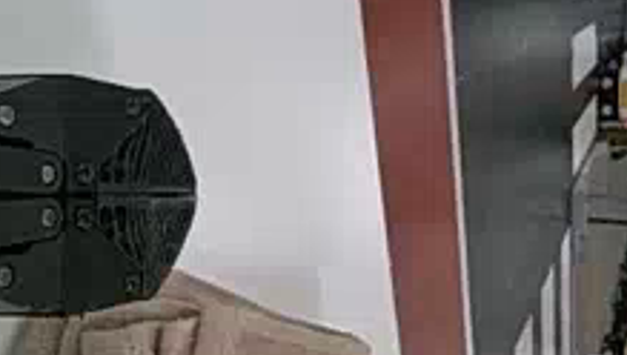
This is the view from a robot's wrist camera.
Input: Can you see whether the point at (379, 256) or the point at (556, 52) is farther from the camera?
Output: The point at (556, 52)
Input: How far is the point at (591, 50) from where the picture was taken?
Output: 7211 mm
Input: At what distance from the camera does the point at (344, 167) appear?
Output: 448 mm
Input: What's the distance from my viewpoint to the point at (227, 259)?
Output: 353 mm
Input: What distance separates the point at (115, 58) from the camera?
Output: 286 mm
